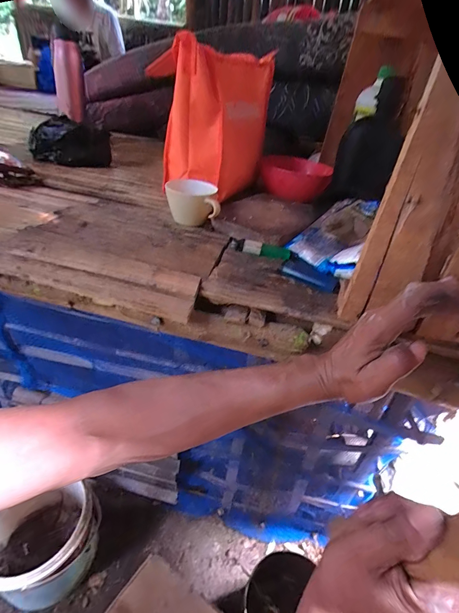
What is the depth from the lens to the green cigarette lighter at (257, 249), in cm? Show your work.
Edges: (229, 242), (291, 256)
True span parallel to the image plane ≈ 8.6 cm
Apparent span = √((291 − 229)² + (256 − 242)²) = 64 px
Focal length ≈ 320 px
Depth = focal length × true span ÷ apparent span = 320 × 8.6 ÷ 64 = 43.0 cm
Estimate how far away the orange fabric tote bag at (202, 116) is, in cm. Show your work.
Edges: (220, 52), (220, 202)
True span parallel to the image plane ≈ 27.8 cm
Apparent span = 202 − 52 = 150 px
Depth = focal length × true span ÷ apparent span = 320 × 27.8 ÷ 150 = 59.3 cm
